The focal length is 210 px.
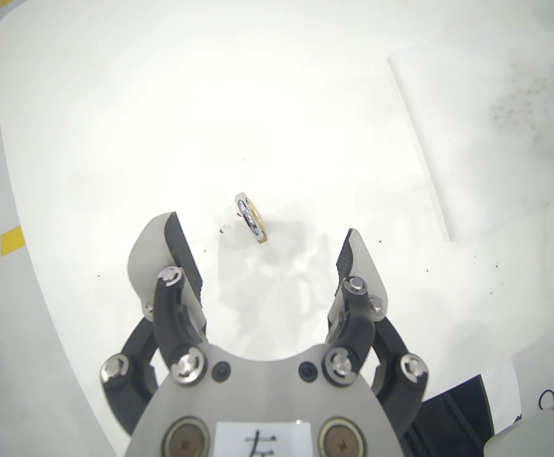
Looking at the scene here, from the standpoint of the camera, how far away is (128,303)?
208 millimetres

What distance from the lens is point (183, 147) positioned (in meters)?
0.20

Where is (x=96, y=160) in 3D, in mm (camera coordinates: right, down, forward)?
(-178, -70, 204)

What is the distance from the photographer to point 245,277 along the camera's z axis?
0.677 ft

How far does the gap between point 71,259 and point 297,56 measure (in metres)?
0.31

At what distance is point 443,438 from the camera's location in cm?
21.0

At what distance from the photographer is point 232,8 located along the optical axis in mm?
200

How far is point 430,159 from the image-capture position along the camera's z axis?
20.0 centimetres

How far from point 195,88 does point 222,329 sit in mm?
245

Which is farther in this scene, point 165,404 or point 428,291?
point 428,291

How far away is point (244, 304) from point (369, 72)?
265 millimetres

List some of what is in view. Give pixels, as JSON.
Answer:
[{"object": "steel shackle", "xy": [251, 217]}]

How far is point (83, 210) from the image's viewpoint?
206 mm

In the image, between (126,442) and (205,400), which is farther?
(126,442)

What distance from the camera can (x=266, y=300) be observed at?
0.21 metres

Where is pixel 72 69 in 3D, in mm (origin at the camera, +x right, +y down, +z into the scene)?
(-214, -171, 201)
